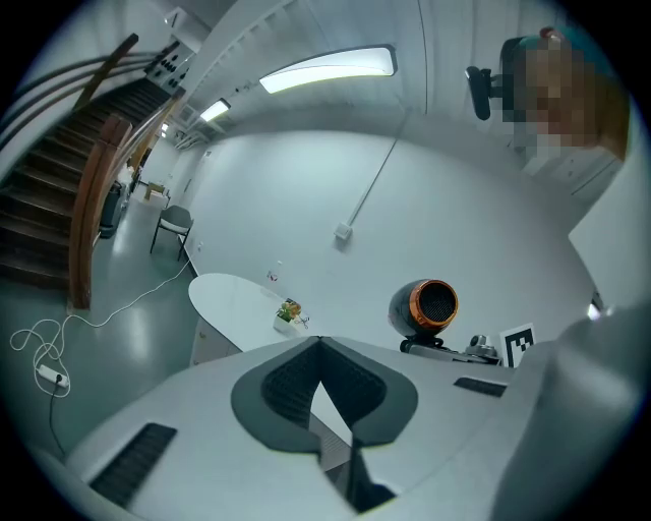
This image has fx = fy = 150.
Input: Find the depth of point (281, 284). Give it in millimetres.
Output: 1105
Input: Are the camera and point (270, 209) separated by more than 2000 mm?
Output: nope
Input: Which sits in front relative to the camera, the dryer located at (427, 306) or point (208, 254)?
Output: dryer located at (427, 306)
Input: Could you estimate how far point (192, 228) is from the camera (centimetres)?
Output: 206.6
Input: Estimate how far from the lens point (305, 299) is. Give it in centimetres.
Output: 100.4
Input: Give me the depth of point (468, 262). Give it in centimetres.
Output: 66.3
